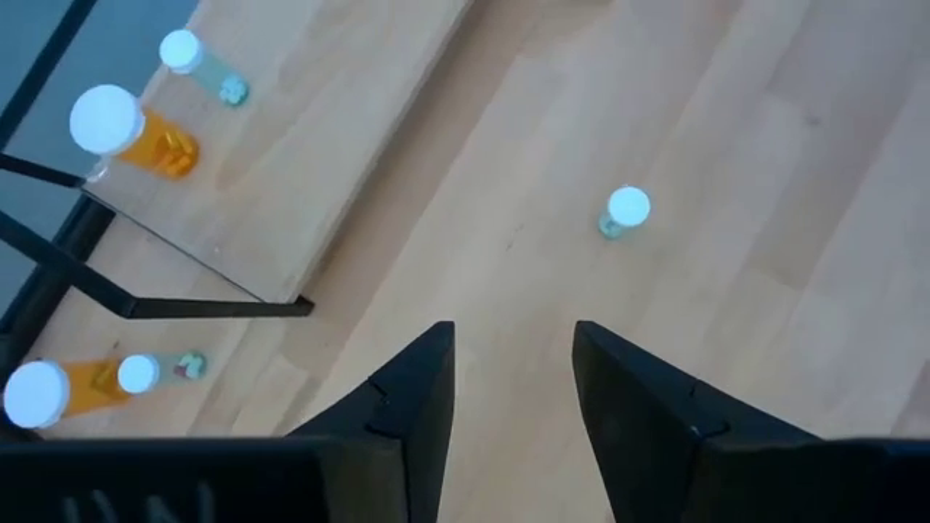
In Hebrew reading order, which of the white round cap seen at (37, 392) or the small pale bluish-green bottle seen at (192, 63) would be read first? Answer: the small pale bluish-green bottle
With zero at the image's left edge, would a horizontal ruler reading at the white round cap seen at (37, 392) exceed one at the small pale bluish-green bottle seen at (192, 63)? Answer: no
